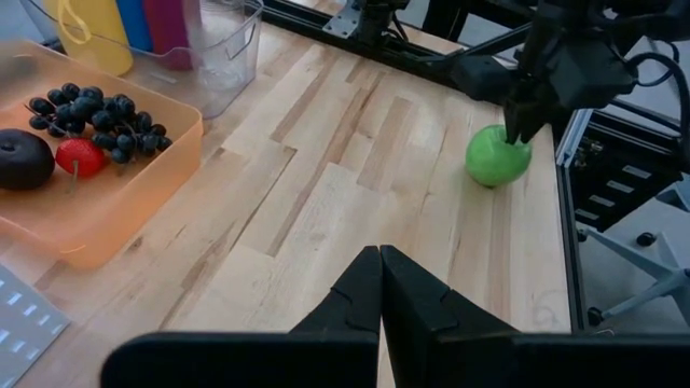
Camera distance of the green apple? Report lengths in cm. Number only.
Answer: 43.5
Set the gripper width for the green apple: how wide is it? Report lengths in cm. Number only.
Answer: 7.6
